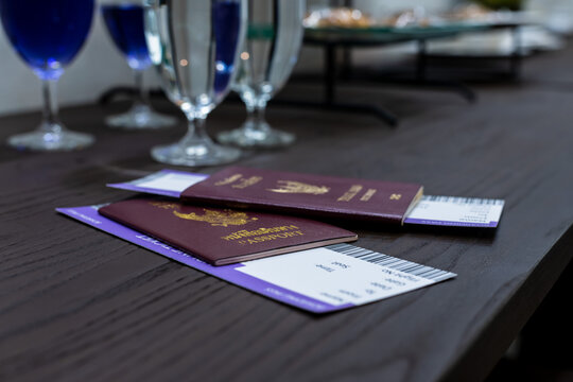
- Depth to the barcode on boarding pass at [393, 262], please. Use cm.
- 47.3 centimeters
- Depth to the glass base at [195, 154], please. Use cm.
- 69.5 centimeters
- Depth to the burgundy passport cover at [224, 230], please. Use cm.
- 49.9 centimeters
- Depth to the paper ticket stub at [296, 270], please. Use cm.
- 45.6 centimeters
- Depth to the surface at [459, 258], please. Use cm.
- 48.3 centimeters
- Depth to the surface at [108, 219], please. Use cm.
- 53.1 centimeters
